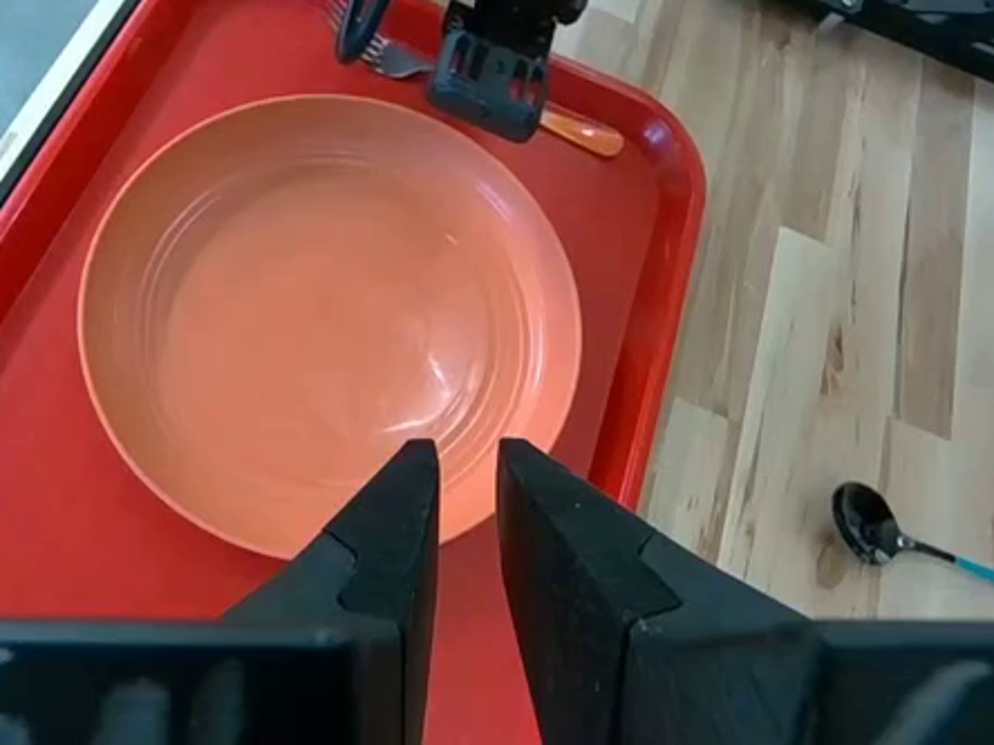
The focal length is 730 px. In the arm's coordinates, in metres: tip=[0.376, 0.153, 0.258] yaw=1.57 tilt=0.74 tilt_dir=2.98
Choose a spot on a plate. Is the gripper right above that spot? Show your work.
Plate: pixel (339, 321)
Going straight down, the gripper lands at: (357, 590)
Gap right in the picture ~ -0.013 m
Gap up in the picture ~ 0.139 m
Picture right, in the arm's axes = (cos(yaw), sin(yaw)) = (cos(1.57), sin(1.57)) = (0.001, 1.000)
Picture up, in the arm's axes = (-sin(yaw), cos(yaw)) = (-1.000, 0.001)
Move = gap right * picture right + gap up * picture up = -0.013 * (0.001, 1.000) + 0.139 * (-1.000, 0.001) = (-0.139, -0.013) m
New position = tip + move = (0.376, 0.153) + (-0.139, -0.013) = (0.237, 0.140) m
Length of the move = sqrt((-0.139)**2 + (-0.013)**2) = 0.140 m
Lined up (within 0.02 m)? 0.140 >= 0.02, so no
